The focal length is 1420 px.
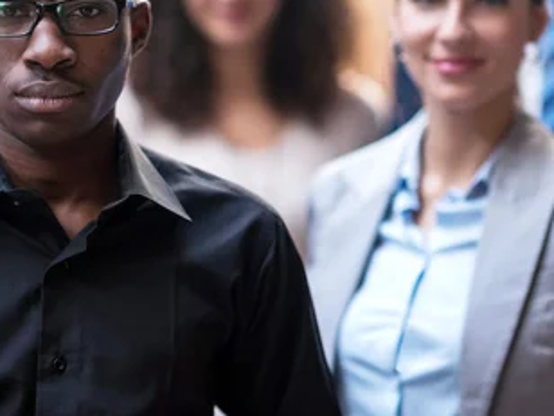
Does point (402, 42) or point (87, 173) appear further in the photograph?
point (402, 42)

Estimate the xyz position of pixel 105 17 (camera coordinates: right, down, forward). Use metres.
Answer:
(-0.19, -0.21, 1.55)

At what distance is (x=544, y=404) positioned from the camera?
2.08 meters

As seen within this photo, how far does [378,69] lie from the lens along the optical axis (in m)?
5.17

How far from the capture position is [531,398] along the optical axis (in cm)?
208

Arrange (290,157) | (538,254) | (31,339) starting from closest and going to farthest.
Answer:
(31,339)
(538,254)
(290,157)

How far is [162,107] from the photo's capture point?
2980 mm

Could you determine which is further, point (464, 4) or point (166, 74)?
point (166, 74)

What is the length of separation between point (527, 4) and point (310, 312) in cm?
80

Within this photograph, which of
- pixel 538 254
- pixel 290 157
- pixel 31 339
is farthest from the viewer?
pixel 290 157

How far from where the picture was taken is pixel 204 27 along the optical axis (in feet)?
9.78

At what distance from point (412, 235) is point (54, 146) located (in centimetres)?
79

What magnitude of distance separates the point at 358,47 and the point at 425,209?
3.57 feet

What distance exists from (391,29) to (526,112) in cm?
26

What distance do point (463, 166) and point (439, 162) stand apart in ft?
0.14

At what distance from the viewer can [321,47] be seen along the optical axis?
10.0 ft

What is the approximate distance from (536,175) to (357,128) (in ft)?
2.82

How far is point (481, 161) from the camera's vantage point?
2271 millimetres

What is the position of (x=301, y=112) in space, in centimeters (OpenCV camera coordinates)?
(5, -20, 300)

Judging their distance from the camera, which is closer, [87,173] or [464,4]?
[87,173]

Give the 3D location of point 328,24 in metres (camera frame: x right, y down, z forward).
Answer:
(0.11, -0.40, 3.10)

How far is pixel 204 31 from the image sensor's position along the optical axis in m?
3.00

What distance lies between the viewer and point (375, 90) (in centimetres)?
330
